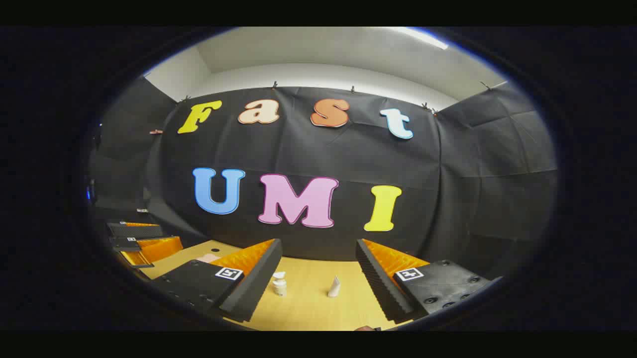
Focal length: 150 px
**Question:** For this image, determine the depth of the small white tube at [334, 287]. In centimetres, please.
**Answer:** 45.9 centimetres

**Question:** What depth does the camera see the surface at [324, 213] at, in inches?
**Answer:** 28.0 inches

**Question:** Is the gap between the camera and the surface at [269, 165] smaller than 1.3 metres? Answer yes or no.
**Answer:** yes

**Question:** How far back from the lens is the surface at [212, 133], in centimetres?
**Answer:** 65.4 centimetres

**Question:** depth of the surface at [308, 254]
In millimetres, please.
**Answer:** 747 millimetres

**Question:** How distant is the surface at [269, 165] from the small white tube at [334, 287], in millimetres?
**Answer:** 679 millimetres

